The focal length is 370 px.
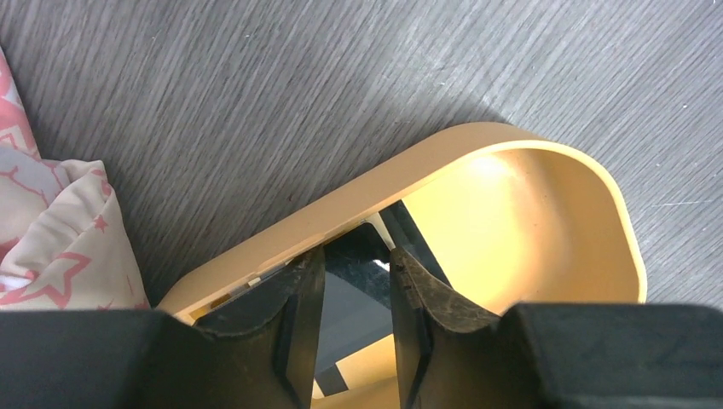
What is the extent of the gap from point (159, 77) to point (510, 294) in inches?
6.64

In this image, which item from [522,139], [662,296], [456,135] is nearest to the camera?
[522,139]

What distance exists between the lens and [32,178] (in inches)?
4.51

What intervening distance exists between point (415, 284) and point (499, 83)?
8.4cm

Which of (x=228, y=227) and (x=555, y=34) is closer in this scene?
(x=555, y=34)

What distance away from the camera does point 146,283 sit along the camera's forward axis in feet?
0.543

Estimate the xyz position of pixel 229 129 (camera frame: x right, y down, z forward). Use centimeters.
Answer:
(-5.0, -2.9, 14.0)

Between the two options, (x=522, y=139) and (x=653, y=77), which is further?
(x=653, y=77)

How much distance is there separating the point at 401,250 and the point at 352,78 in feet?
0.213

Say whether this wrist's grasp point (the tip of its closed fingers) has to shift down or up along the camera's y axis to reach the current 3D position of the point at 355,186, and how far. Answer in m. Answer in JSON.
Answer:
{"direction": "up", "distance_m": 0.025}

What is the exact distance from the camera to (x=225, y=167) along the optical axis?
0.477 ft

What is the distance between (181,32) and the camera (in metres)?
0.126

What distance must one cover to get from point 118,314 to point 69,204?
0.352ft

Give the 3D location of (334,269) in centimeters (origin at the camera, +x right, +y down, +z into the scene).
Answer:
(-1.1, 2.6, 15.2)

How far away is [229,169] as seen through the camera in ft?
0.478

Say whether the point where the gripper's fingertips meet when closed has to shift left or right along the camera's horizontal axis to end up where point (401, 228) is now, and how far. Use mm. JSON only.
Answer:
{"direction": "right", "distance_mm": 19}

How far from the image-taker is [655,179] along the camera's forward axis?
0.153 metres

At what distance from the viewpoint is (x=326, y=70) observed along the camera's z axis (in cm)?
13.2

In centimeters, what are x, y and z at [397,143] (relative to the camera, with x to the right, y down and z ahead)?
(1.4, -2.5, 14.4)

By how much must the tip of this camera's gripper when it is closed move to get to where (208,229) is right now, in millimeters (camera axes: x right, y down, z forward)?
(-62, -8, 7)

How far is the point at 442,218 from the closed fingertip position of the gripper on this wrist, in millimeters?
38

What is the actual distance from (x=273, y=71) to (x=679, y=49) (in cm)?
14.7

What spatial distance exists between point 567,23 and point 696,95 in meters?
0.061

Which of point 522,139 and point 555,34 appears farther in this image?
point 555,34

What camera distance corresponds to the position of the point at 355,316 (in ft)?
0.533

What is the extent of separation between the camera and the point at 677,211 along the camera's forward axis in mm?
159

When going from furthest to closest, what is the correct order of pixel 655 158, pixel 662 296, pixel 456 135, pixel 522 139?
pixel 662 296
pixel 655 158
pixel 456 135
pixel 522 139
